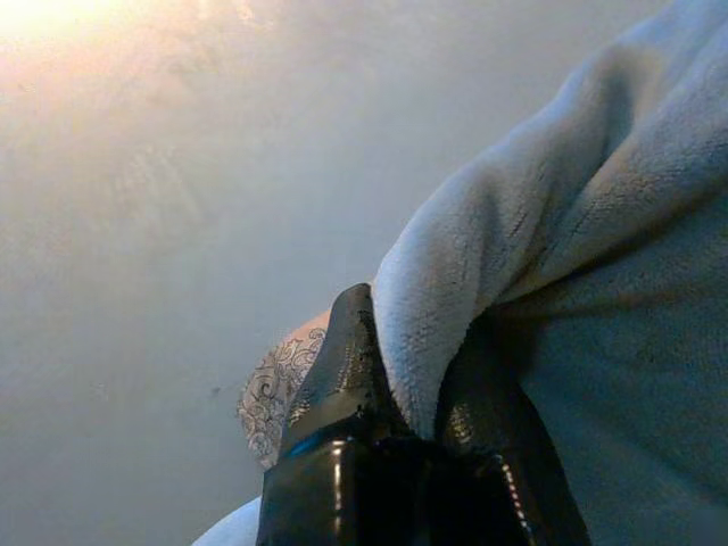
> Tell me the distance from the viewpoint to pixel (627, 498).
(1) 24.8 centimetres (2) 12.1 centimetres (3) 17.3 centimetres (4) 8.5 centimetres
(4) 8.5 centimetres
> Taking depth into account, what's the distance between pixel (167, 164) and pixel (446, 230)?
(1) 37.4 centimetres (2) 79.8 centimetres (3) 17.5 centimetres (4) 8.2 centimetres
(2) 79.8 centimetres
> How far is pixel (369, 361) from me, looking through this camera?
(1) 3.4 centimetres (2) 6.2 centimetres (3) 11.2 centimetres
(2) 6.2 centimetres
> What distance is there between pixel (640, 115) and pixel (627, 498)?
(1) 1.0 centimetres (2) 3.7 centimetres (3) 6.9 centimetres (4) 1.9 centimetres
(3) 6.9 centimetres
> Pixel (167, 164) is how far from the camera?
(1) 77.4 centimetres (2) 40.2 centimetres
(1) 77.4 centimetres
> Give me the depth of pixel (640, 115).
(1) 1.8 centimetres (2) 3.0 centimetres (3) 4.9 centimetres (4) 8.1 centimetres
(4) 8.1 centimetres
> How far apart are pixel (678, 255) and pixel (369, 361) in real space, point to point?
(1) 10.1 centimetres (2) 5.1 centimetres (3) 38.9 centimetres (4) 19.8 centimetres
(2) 5.1 centimetres
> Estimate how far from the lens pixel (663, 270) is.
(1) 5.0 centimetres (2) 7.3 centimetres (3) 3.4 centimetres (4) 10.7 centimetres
(2) 7.3 centimetres
